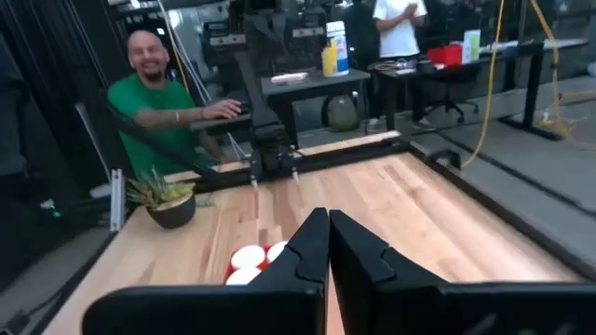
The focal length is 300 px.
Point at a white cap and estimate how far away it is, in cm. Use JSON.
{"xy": [249, 256], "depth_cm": 41.1}
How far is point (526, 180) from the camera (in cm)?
225.8
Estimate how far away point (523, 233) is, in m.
0.46
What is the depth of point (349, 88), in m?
1.30
